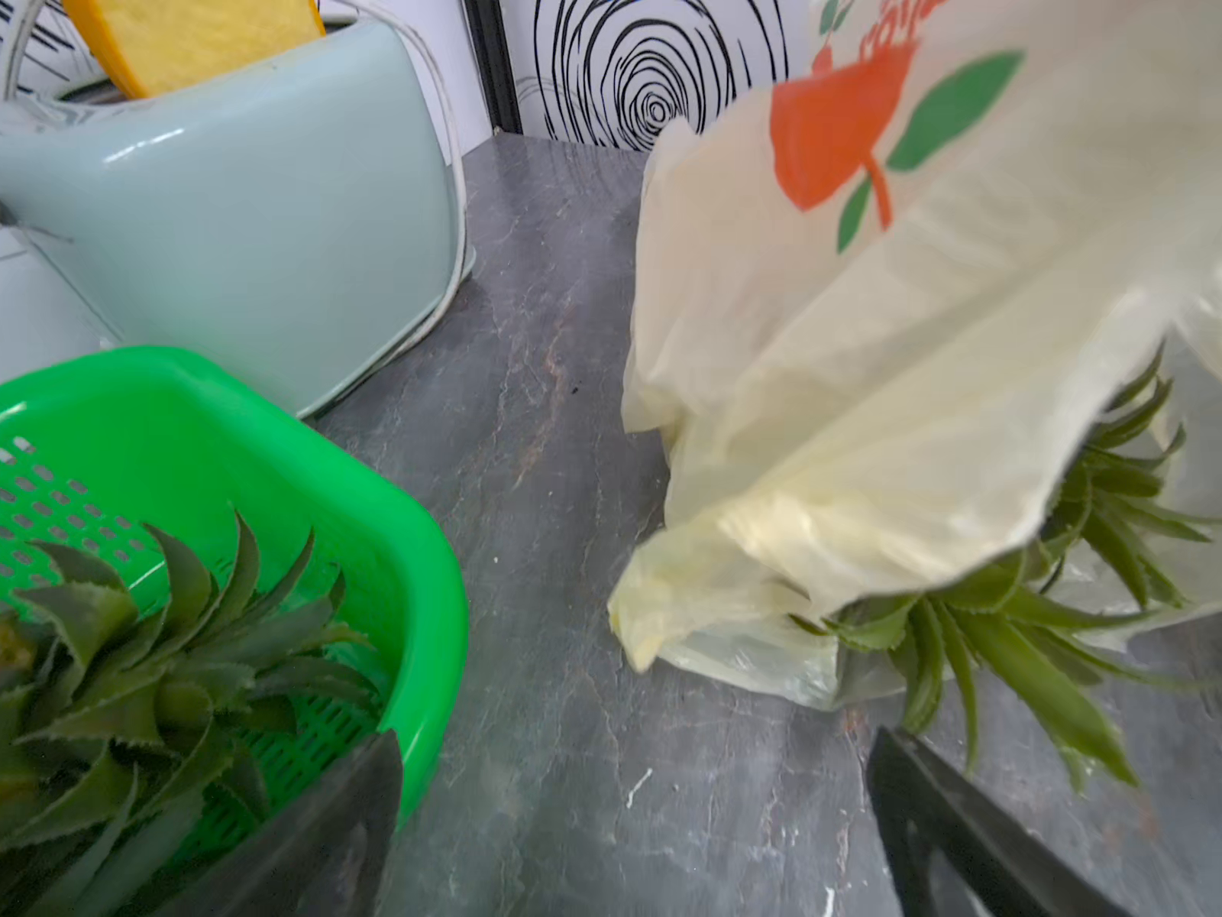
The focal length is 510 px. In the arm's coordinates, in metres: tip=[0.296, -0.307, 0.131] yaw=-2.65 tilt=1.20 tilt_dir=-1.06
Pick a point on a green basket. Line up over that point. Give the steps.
Green basket: at (421, 548)
Going straight down, the gripper lands at: (652, 852)
Error right in the image: about -0.068 m
Error up in the image: about 0.064 m
Image right, in the arm's axes = (cos(yaw), sin(yaw)) = (cos(-2.65), sin(-2.65)) = (-0.882, -0.472)
Image up, in the arm's axes = (-sin(yaw), cos(yaw)) = (0.472, -0.882)
Move = error right * image right + error up * image up = -0.068 * (-0.882, -0.472) + 0.064 * (0.472, -0.882) = (0.090, -0.024) m
Target = tip + move = (0.296, -0.307) + (0.090, -0.024) = (0.386, -0.331) m
Distance to move = sqrt(0.090^2 + (-0.024)^2) = 0.093 m
Lined up already (within 0.02 m)? 0.093 >= 0.02, so no
